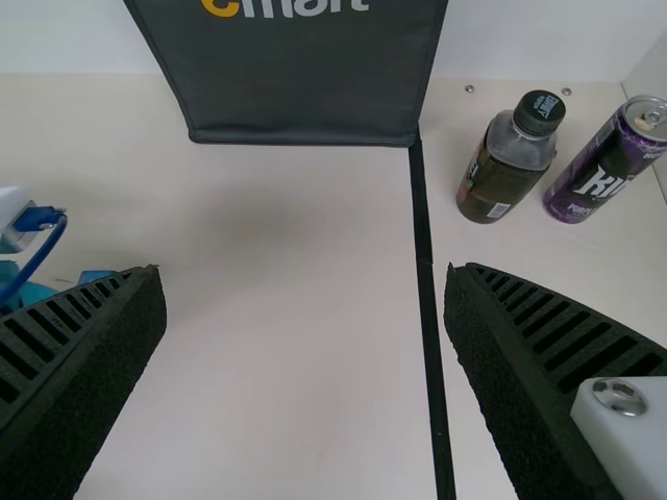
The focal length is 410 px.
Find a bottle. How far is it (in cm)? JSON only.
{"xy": [515, 153], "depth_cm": 38.2}
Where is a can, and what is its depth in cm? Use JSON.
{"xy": [631, 141], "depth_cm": 36.8}
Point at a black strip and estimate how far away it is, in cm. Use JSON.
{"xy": [443, 464], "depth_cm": 38.5}
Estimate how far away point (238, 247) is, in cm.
47.8
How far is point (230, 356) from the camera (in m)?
0.426
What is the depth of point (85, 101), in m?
0.570
